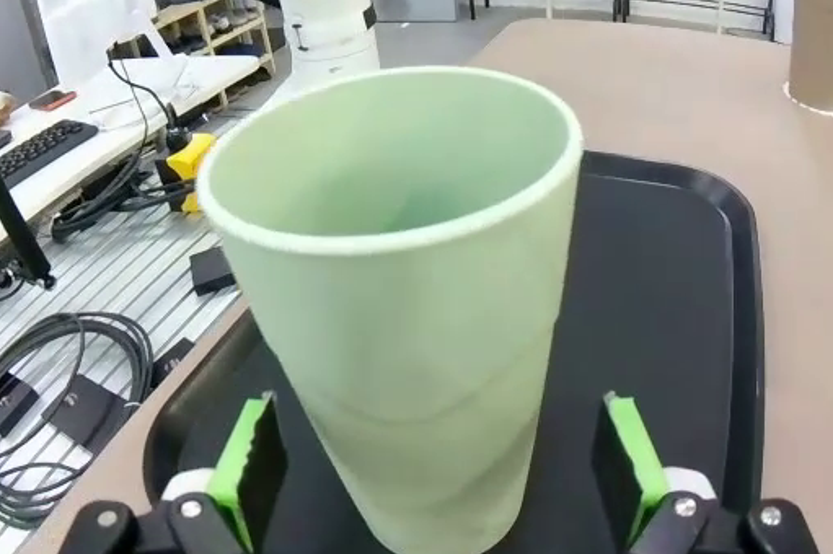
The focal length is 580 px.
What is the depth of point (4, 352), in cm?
50.4
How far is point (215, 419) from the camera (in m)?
0.269
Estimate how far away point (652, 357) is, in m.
0.264
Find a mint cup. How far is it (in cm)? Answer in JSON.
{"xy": [390, 211], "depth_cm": 18.1}
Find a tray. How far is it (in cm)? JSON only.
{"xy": [657, 328], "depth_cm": 27.9}
